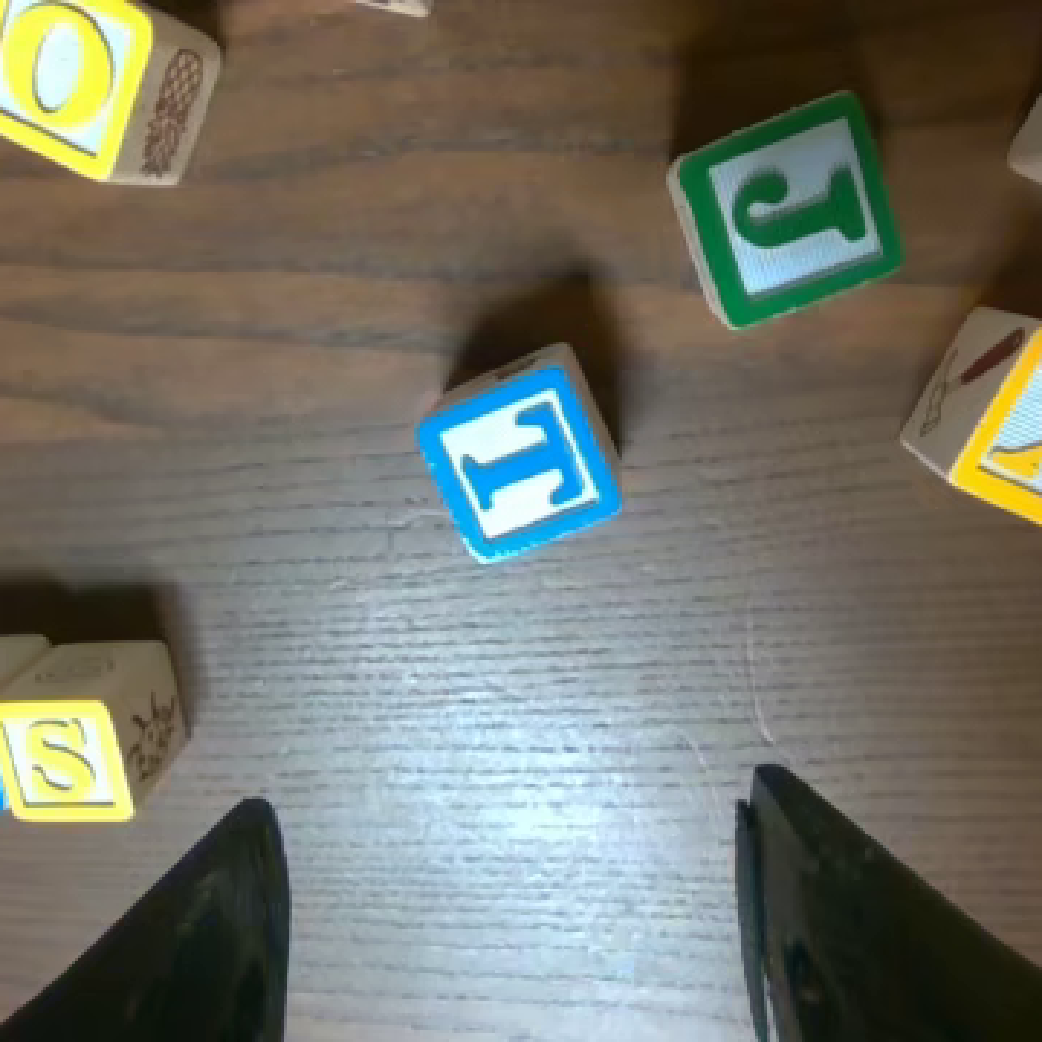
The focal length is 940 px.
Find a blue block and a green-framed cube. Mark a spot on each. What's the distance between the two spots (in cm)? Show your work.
Blue block: at (510, 444), depth ≈ 17.0 cm
Green-framed cube: at (780, 189), depth ≈ 15.1 cm
Difference in the image plane ≈ 5.9 cm
Depth difference = 17.0 - 15.1 = 1.9 cm
Straight-line distance = √(difference in the image plane² + depth difference²) = √(5.9² + 1.9²) = 6.2 cm
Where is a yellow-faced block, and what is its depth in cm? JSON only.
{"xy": [53, 736], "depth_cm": 20.1}
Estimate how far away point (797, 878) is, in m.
0.074
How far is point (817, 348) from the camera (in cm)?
18.7
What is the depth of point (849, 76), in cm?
17.2
